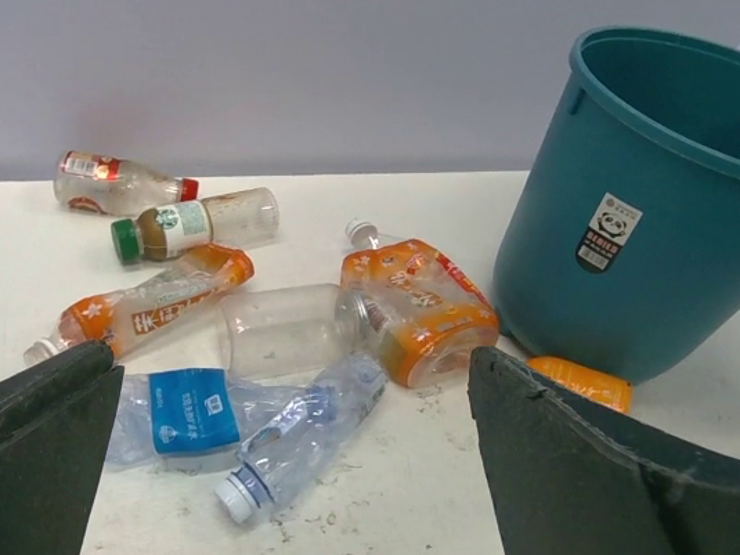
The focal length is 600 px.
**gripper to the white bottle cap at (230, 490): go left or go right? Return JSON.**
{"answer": "left"}

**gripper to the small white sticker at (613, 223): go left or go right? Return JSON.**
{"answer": "right"}

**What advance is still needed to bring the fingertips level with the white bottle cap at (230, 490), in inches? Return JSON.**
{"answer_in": 2.9}

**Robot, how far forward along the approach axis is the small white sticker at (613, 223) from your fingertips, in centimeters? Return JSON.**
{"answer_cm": 24.6}

